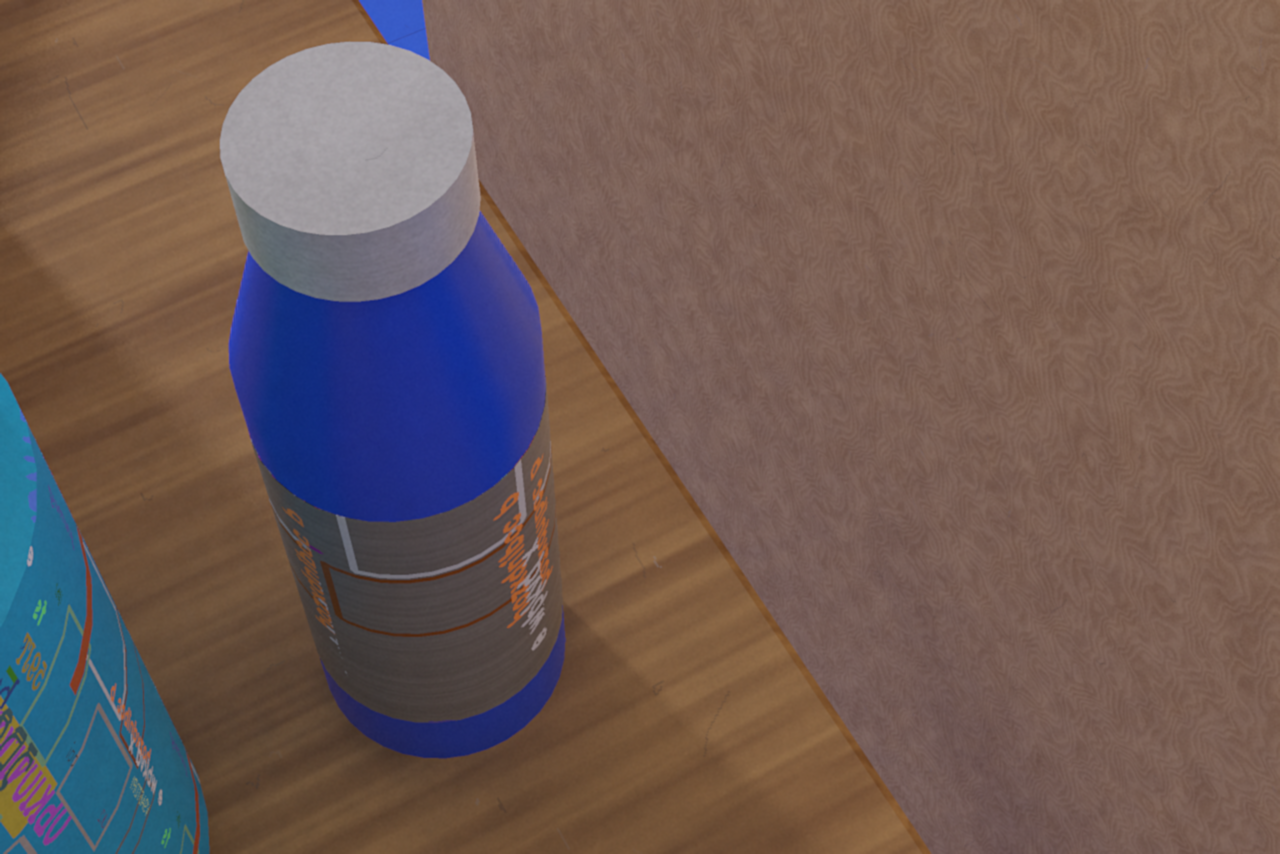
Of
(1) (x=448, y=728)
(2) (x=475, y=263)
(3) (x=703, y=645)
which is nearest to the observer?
(2) (x=475, y=263)

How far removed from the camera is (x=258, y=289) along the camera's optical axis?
0.830 feet

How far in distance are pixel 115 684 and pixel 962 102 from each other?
1.659 ft

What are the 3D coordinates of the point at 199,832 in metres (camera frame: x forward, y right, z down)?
(0.321, -0.070, 0.065)

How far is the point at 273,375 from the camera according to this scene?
0.847 ft

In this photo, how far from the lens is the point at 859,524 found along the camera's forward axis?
3.273 ft

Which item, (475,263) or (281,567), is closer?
(475,263)

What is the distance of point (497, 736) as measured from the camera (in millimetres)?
342

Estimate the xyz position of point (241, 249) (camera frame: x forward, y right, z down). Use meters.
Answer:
(0.402, -0.080, -0.036)

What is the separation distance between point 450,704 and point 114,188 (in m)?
0.148

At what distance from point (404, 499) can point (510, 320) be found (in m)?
0.029

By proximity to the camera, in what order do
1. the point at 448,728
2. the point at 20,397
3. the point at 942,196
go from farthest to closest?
the point at 942,196
the point at 20,397
the point at 448,728

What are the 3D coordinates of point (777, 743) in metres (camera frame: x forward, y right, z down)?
(0.344, 0.024, 0.054)

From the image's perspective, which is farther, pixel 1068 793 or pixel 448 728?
pixel 1068 793

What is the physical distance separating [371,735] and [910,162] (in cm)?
48.1

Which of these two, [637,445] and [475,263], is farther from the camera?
[637,445]

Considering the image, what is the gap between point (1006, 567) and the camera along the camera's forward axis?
2.814ft

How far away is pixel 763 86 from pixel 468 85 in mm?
468

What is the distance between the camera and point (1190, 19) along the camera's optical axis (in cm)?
57.4

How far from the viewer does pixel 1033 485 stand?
79.9cm

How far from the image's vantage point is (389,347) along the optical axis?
0.819 ft

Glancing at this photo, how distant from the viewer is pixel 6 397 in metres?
0.243

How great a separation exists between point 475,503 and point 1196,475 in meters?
0.456
